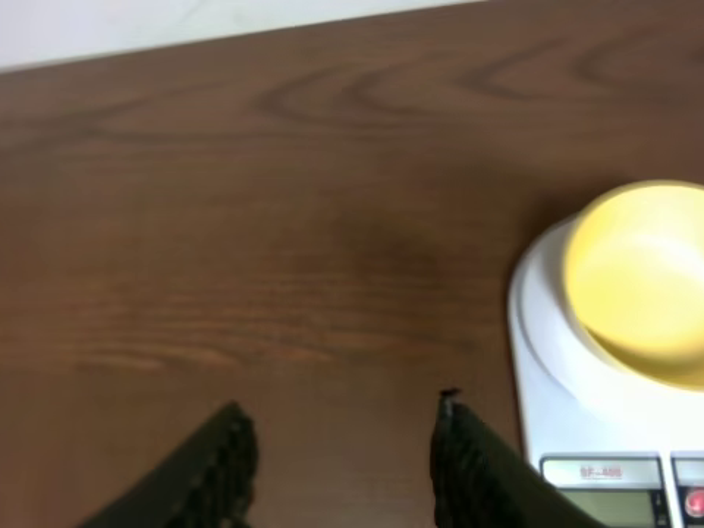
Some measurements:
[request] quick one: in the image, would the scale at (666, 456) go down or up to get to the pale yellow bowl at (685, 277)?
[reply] up
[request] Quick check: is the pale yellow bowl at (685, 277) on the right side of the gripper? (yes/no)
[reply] Yes.
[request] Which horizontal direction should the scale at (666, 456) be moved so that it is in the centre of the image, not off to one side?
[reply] left
